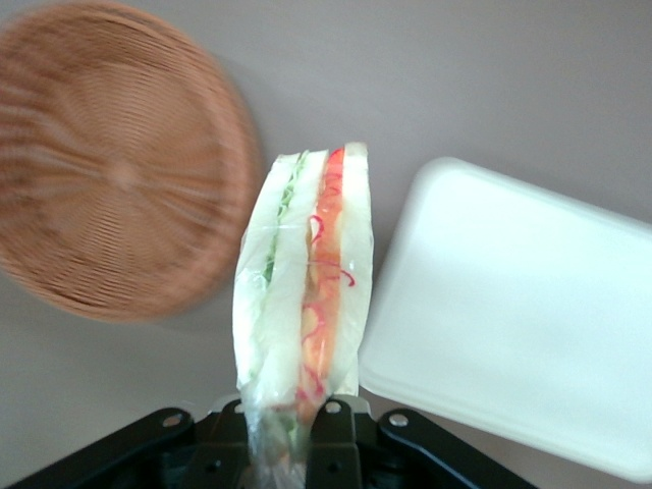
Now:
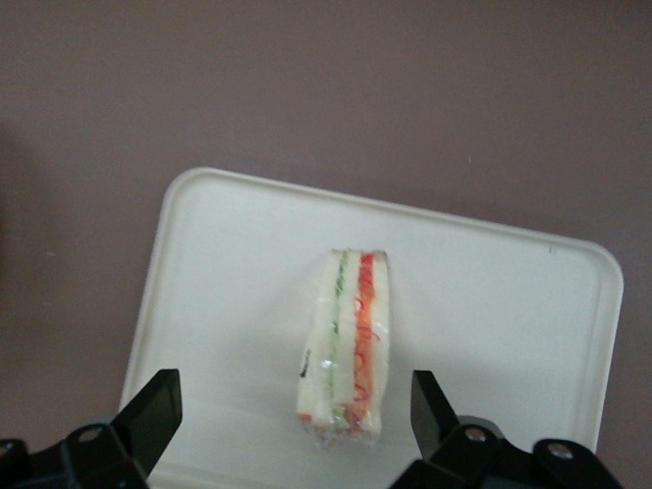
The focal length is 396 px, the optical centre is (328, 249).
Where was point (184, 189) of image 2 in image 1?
[440, 180]
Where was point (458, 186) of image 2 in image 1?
out of view
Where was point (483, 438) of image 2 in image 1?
on the gripper
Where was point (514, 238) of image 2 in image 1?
out of view
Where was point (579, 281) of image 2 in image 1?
out of view
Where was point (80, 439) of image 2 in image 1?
on the gripper
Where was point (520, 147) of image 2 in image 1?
out of view
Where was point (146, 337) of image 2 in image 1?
[390, 292]
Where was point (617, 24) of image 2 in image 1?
out of view
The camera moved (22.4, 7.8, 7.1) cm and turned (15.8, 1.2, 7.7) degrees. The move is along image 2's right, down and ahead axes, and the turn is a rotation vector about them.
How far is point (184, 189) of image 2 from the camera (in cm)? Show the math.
In image 1: (440, 180)
Lens distortion: small
Without the rotation = (440, 180) rotated by (-15.8, -1.2, -7.7) degrees = (427, 276)
Parallax in x = 427 − 184 = 243 px
Pixels from centre = 427 − 328 = 99 px
Depth = (focal length × move right − pixels from centre × move ahead) / parallax = (396 × 22.4 − 99 × 7.1) / 243 = (8870.4 − 702.9) / 243 = 8167.5 / 243 = 33.6 cm
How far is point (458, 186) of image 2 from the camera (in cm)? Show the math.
In image 1: out of view, so can't triangulate
Depth ≈ 33.0 cm
